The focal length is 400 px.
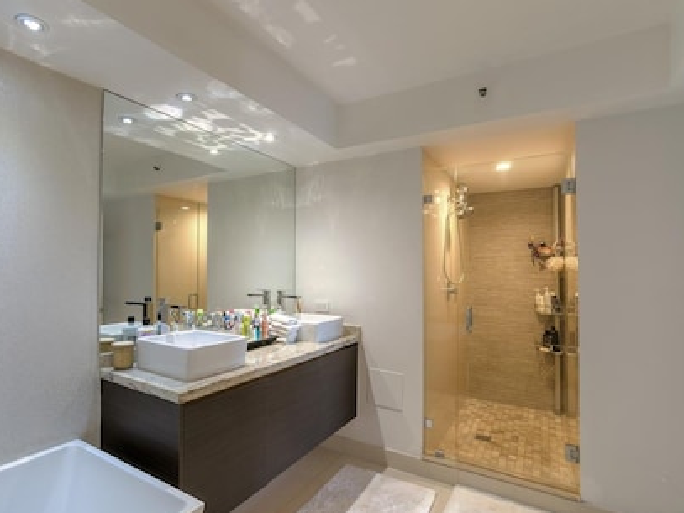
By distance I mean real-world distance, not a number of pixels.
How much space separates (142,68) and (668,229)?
2698mm

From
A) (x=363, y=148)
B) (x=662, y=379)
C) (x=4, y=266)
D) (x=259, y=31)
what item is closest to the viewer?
(x=4, y=266)

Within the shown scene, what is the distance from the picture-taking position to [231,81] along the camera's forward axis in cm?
184

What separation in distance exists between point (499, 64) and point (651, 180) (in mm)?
1005

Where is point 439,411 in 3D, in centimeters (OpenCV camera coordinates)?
(69, 117, 312)

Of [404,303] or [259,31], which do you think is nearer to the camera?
[259,31]

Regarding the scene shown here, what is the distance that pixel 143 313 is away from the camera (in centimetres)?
207

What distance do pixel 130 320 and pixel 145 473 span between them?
0.79 m

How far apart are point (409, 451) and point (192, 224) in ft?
7.22

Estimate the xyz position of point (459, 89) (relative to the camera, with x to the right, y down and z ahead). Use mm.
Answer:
(667, -997, 2523)

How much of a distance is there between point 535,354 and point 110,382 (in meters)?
3.39

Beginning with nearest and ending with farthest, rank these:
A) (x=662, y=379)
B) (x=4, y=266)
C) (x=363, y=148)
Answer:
(x=4, y=266) → (x=662, y=379) → (x=363, y=148)

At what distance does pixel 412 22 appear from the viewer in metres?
1.99

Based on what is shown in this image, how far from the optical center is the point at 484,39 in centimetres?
218

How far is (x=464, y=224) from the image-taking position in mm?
3864

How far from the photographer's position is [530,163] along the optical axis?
10.6ft

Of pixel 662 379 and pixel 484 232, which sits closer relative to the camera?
pixel 662 379

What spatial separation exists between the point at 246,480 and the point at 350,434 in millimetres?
1354

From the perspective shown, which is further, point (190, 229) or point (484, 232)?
point (484, 232)

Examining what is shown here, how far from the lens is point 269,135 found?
2.52 metres

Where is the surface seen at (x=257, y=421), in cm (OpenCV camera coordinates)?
(-44, 83, 193)

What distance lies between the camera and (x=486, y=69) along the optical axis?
8.10 feet

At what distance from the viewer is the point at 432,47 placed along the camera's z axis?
2.22 metres
